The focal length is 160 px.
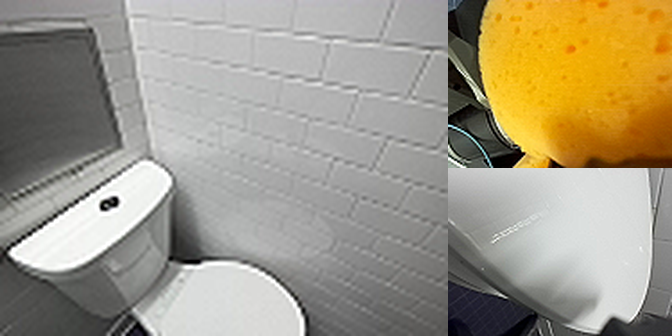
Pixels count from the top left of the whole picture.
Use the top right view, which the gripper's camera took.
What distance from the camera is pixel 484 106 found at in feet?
0.660

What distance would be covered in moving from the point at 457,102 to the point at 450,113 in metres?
0.037

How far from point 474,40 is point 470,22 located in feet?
0.152

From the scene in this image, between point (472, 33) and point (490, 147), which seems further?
point (472, 33)

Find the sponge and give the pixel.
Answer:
(590, 75)

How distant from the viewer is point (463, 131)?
0.227m

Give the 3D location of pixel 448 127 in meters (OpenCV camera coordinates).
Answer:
(-0.190, 0.075, 0.249)

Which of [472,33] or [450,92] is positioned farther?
[472,33]

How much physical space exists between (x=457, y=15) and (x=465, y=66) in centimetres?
29.9

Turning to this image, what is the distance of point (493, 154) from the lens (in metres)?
0.244

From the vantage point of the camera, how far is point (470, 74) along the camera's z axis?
0.194 m

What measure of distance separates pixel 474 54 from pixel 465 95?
0.209 ft

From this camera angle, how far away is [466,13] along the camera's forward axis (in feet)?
1.233

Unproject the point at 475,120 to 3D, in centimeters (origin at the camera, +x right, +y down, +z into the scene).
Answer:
(-12.5, 5.5, 22.1)

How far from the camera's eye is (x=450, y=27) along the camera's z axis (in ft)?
1.239

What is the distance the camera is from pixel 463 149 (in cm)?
24.9

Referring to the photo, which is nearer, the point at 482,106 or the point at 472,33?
the point at 482,106

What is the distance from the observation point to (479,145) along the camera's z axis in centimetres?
22.2
